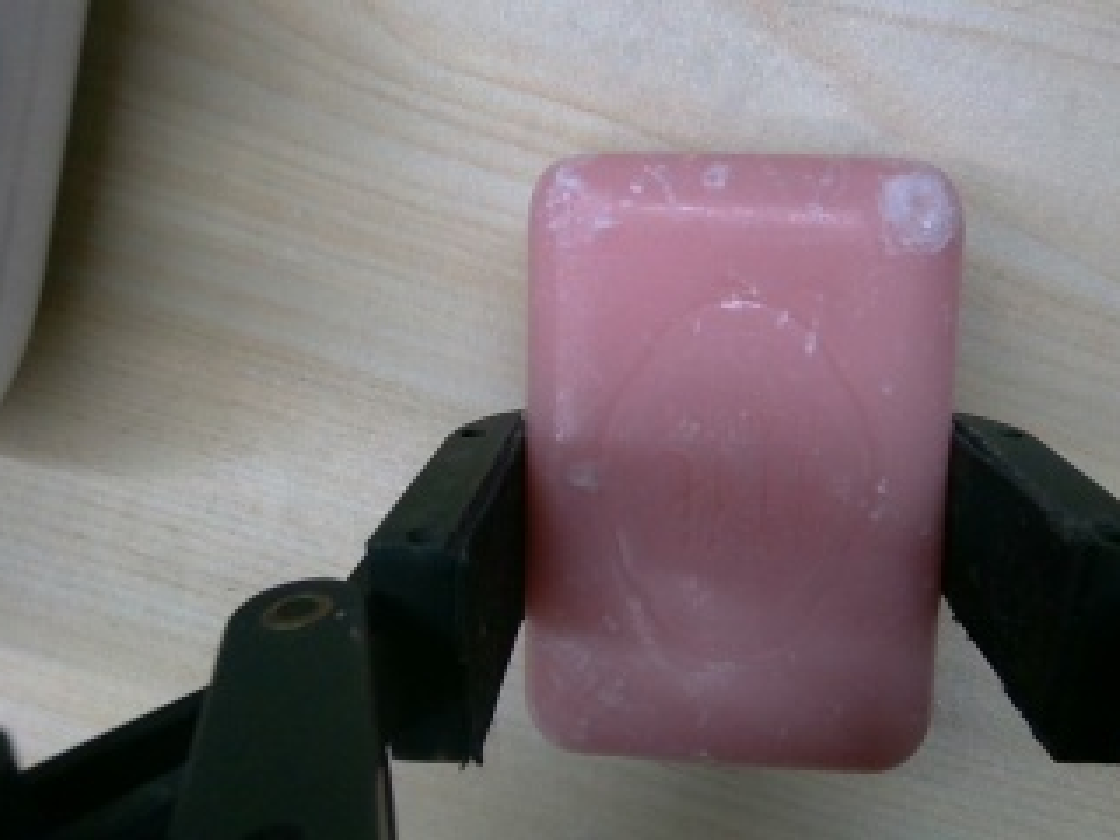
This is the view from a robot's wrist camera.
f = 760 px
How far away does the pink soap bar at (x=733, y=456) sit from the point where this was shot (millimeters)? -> The pink soap bar at (x=733, y=456) sits about 80mm away.
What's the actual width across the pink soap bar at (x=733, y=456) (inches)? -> Something like 1.8in.
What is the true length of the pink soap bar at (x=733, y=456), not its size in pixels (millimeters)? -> 65mm, roughly.
